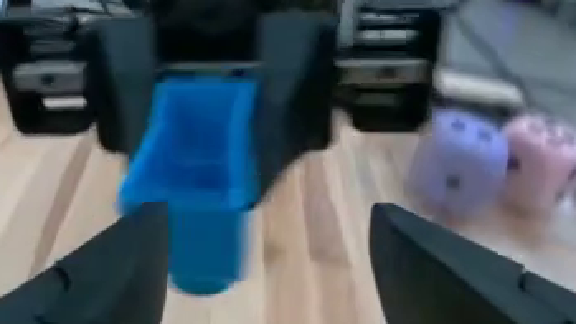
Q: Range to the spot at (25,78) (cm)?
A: About 22.0cm.
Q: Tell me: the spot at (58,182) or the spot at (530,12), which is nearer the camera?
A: The spot at (58,182).
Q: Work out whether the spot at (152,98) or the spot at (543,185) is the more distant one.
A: The spot at (543,185).
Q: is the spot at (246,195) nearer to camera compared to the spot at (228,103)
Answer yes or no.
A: Yes.
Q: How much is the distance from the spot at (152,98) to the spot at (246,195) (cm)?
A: About 6.0cm.
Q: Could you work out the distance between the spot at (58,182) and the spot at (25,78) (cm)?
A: About 29.2cm.
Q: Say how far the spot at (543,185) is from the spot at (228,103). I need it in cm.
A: About 53.9cm.
